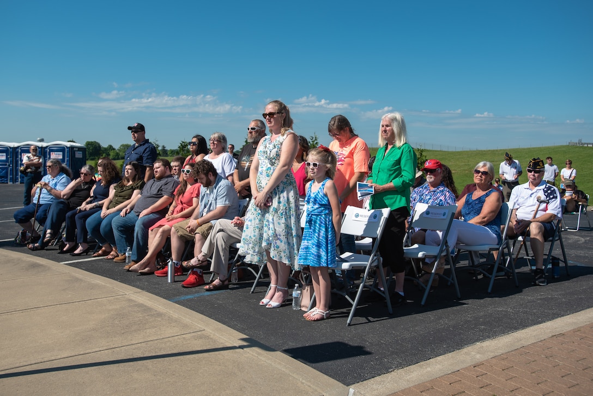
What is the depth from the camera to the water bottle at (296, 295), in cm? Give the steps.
Edges: (297, 284), (295, 310)
Physical span across the line of sight ~ 27.4 cm
Apparent span = sqrt((297 - 295)**2 + (310 - 284)**2) = 26 px
Focal length ~ 500 px
Depth = focal length * physical span / apparent span = 500 * 27.4 / 26 = 526.9 cm
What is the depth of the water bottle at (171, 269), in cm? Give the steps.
Edges: (171, 259), (171, 282)
Physical span across the line of sight ~ 30.1 cm
Apparent span = 282 - 259 = 23 px
Depth = focal length * physical span / apparent span = 500 * 30.1 / 23 = 654.3 cm
